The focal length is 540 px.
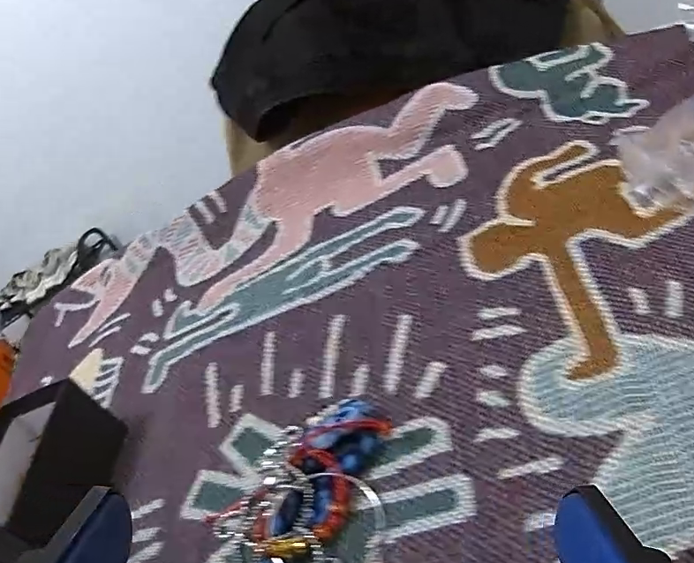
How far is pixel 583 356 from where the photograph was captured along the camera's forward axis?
0.22 meters

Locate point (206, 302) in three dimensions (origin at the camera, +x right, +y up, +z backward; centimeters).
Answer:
(-11.3, -1.6, -42.8)

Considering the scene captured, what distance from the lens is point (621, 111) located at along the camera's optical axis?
13.75 inches

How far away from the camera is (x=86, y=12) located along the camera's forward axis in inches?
57.01

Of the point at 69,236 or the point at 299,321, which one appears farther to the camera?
the point at 69,236

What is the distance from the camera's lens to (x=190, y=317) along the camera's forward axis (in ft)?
1.39

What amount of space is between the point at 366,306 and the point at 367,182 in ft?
0.50

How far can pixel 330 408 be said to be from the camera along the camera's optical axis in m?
0.25

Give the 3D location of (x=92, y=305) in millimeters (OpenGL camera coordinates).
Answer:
(-275, -21, -543)

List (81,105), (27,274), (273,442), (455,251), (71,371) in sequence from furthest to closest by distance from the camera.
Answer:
(27,274) → (81,105) → (71,371) → (455,251) → (273,442)

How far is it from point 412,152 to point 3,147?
1851mm

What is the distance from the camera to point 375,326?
12.01 inches

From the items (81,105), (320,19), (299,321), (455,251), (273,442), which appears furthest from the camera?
(81,105)

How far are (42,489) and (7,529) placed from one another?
0.04 meters

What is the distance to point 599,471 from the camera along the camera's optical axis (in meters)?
0.18

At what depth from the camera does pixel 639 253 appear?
248 mm

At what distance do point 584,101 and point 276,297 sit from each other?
0.910 feet

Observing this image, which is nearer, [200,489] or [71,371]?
[200,489]

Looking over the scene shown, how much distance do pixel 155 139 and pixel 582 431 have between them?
1789 millimetres

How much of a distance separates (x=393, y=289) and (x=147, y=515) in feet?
0.65

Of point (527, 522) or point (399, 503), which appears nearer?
point (527, 522)

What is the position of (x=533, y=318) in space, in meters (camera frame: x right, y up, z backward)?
(0.090, -0.016, -0.253)

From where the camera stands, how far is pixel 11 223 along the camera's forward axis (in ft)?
6.11
